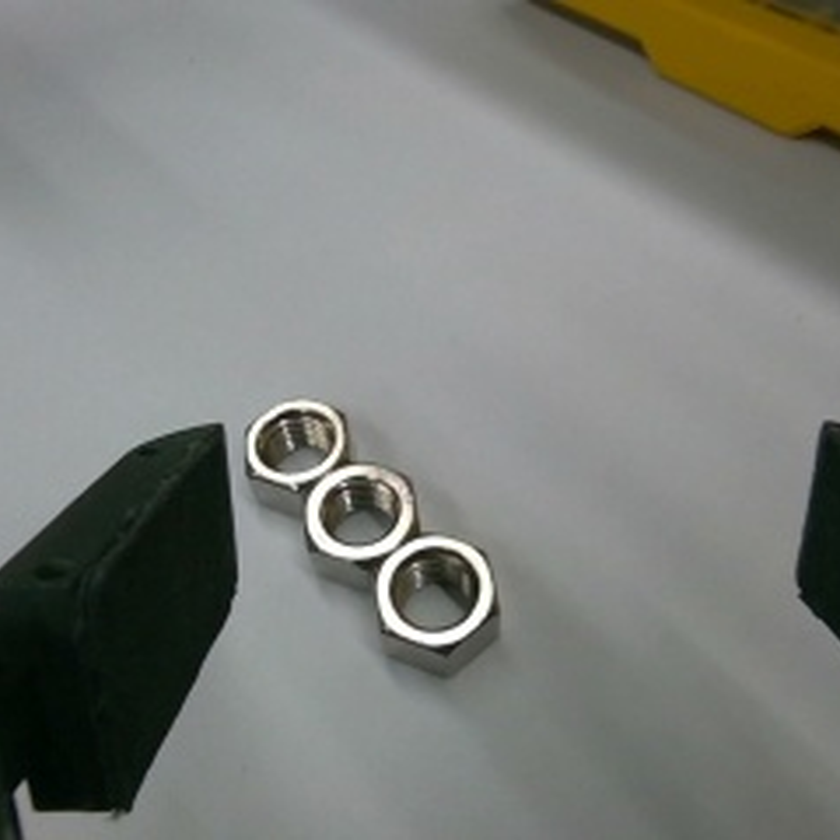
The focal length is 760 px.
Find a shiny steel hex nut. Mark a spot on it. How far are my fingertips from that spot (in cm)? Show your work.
Where the fingertips would meet: pixel (510, 464), depth ≈ 11.2 cm
Shiny steel hex nut: pixel (306, 425), depth ≈ 15.6 cm
Ahead = object depth - fingertip depth = 15.6 - 11.2 = 4.4 cm
Right of the fingertips ≈ -3.8 cm
Down from the fingertips ≈ -0.5 cm
Straight-line distance = √(ahead² + right² + down²) = √(4.4² + (-3.8)² + (-0.5)²) = 5.8 cm
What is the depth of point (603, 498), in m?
0.150
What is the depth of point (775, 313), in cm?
17.7
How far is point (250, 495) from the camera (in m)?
0.155
